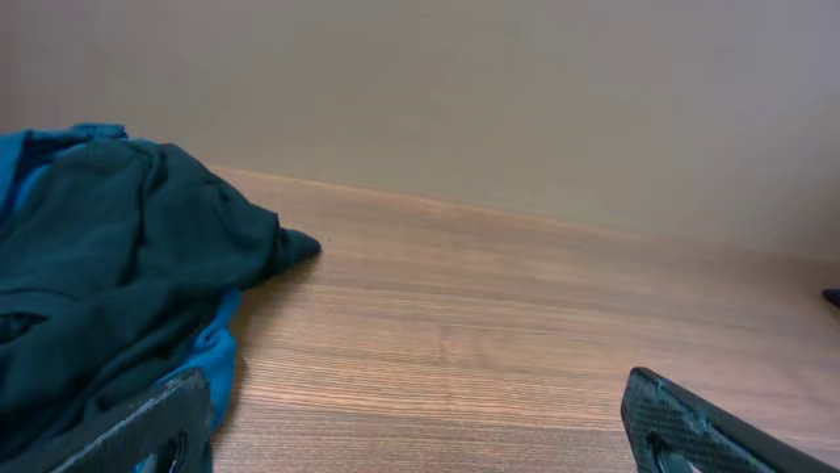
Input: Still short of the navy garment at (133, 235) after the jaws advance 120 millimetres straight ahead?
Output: yes
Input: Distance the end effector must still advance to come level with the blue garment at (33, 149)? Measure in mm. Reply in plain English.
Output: About 251 millimetres along the axis.
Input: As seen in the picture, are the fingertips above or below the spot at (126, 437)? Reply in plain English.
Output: The fingertips appear above the spot at (126, 437) in the picture.
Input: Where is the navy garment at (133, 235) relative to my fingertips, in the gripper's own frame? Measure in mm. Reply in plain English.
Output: It's 196 millimetres to the left, 54 millimetres down and 189 millimetres forward.
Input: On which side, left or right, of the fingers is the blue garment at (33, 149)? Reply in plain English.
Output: That's left.
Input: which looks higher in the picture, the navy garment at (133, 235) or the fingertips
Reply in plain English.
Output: In the picture, the navy garment at (133, 235) appears higher than the fingertips.
